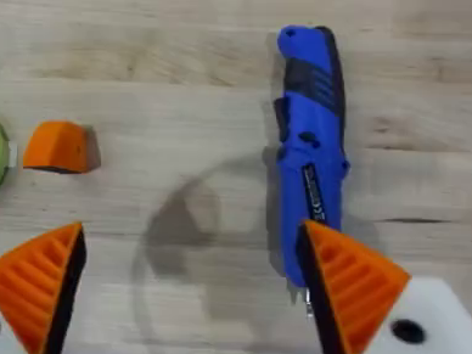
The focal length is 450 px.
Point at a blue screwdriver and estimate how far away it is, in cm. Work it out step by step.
Location: (309, 107)
Opposite edges: (278, 157), (344, 153)
Apparent size = √((344 - 278)² + (157 - 153)²) = 66 px
Actual size ≈ 5.0 cm
Depth = focal length × actual size / apparent size = 450 × 5.0 / 66 = 34.1 cm
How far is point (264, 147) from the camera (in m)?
0.379
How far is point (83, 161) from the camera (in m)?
0.372
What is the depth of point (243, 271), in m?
0.383
